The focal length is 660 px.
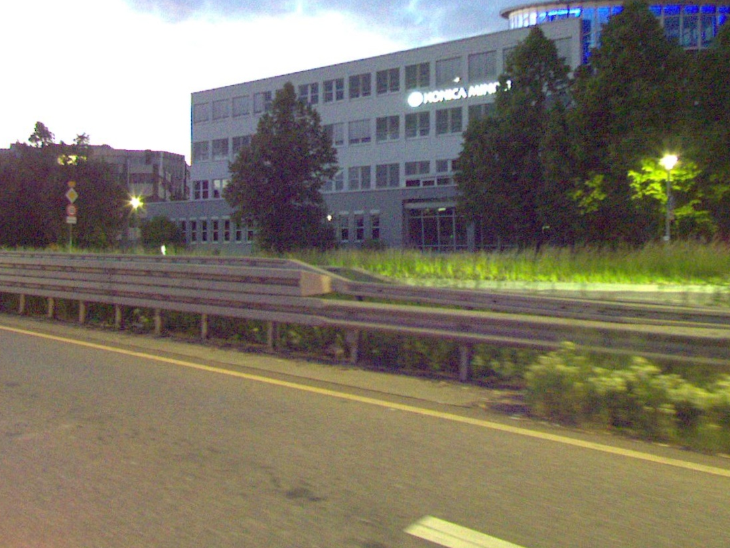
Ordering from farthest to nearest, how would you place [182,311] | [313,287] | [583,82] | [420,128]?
[420,128], [583,82], [182,311], [313,287]

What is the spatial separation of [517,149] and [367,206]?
15.5m

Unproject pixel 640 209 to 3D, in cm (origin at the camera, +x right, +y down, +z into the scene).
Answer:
(1062, -246, 2634)

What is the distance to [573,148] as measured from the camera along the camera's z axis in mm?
28380

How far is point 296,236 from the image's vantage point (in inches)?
1552

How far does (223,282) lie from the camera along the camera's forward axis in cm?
845

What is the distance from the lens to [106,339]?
946 cm

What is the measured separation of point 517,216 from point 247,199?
50.3 feet

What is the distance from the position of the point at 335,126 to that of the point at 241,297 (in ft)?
156

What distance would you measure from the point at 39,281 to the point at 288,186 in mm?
27496

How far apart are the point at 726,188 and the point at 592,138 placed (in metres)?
5.28

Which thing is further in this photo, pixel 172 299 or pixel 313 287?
pixel 172 299

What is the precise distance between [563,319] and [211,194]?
58565 mm

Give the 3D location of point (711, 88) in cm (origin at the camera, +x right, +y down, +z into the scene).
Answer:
(1501, -786, 2943)

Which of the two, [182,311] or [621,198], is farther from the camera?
[621,198]

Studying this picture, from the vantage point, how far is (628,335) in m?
5.56

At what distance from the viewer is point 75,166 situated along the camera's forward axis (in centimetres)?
4946

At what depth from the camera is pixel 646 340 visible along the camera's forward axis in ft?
18.5

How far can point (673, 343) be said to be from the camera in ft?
18.2

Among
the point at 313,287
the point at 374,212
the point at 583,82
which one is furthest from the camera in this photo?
the point at 374,212

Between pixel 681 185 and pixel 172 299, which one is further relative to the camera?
pixel 681 185

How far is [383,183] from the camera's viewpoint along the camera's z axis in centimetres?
5194

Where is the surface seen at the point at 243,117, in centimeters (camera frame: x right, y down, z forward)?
(-1128, -1398, 5970)
